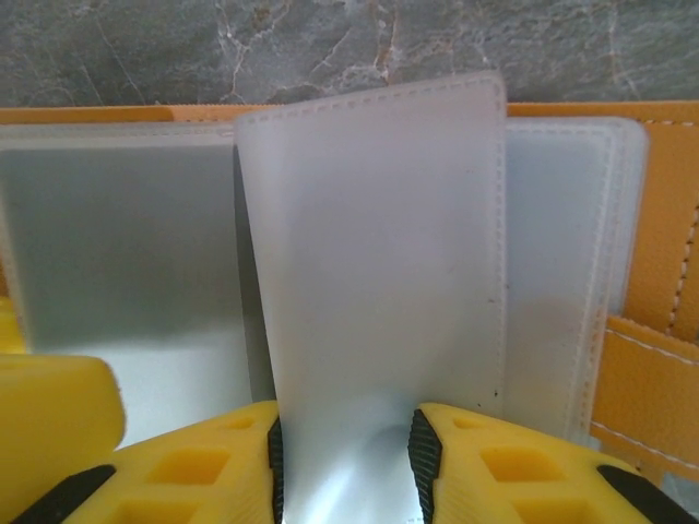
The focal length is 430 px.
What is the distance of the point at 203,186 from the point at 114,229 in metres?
0.022

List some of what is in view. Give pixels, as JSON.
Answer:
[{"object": "clear sleeve", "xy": [371, 251]}]

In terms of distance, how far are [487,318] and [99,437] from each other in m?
0.067

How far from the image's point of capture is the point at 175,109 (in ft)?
0.304

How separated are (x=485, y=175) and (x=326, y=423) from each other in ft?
0.181

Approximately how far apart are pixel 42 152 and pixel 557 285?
0.098 m

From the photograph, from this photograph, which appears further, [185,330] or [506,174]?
[185,330]

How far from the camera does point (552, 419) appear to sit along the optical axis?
7.6cm

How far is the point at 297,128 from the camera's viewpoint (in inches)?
2.75

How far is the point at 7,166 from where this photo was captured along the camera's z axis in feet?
0.273

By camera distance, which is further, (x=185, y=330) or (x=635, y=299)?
(x=185, y=330)

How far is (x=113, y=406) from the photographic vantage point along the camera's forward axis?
0.232 ft

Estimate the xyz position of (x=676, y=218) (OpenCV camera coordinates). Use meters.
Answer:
(0.050, -0.006, 0.065)

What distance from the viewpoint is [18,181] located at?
0.084m

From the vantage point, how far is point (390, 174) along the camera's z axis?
0.069 m

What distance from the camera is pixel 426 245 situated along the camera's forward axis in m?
0.072

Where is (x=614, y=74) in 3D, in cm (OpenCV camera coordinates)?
(4.4, -3.1, 7.2)
